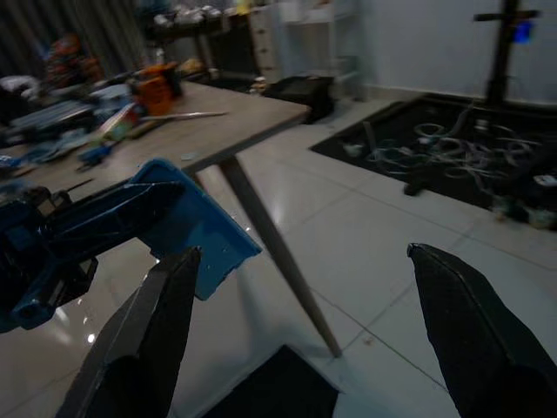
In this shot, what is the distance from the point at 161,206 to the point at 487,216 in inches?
54.51

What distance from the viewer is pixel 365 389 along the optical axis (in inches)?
35.76

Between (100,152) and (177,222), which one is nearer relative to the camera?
(177,222)

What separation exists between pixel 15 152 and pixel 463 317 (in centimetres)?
94.6

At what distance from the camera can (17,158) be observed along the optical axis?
0.759 meters

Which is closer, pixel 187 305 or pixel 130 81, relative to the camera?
pixel 187 305

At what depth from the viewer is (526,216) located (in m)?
1.221

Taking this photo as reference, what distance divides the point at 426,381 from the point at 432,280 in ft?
3.189

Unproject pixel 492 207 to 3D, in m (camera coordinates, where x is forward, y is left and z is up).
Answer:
(1.304, -0.797, -0.019)

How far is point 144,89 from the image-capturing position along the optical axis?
2.608ft

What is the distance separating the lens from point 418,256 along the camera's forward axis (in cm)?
10.5

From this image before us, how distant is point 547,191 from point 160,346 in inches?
56.80

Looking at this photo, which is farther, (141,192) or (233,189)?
(233,189)

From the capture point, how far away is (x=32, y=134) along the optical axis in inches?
30.80

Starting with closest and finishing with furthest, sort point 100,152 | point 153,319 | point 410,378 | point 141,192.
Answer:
1. point 153,319
2. point 141,192
3. point 100,152
4. point 410,378

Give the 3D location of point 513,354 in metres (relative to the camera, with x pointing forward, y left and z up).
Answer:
(0.065, -0.044, -0.028)

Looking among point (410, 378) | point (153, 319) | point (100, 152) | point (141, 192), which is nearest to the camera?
point (153, 319)

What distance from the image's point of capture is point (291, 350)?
1.048 m

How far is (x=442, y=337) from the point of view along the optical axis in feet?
0.293

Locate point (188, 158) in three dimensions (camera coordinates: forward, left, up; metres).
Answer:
(0.598, 0.150, 0.075)

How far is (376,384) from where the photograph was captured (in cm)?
91.3

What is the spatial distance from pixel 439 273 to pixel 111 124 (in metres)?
0.804

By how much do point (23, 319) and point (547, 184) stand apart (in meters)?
1.431
